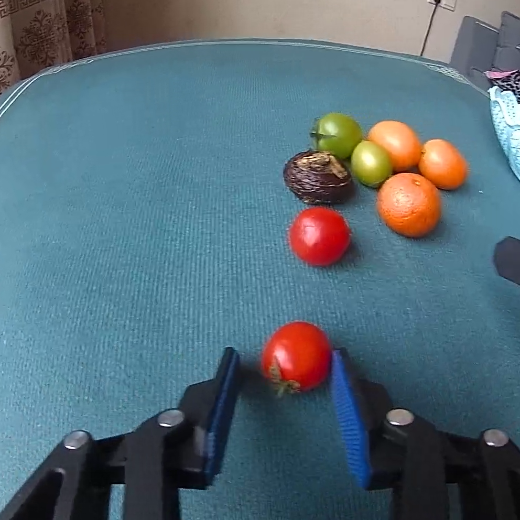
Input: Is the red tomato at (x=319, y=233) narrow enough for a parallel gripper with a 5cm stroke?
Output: Yep
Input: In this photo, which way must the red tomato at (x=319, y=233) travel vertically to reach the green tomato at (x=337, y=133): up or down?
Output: Up
